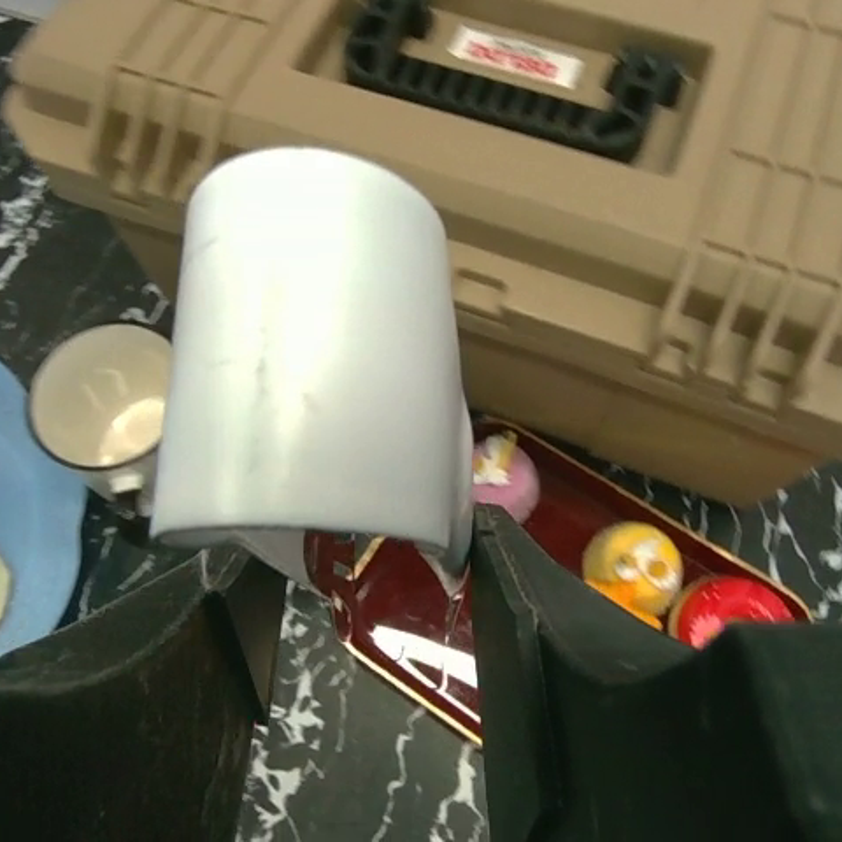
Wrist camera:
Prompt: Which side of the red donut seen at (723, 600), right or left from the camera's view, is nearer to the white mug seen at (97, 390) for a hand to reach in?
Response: left

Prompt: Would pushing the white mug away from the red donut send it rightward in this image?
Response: no

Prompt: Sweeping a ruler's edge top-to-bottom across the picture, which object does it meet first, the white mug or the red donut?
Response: the white mug

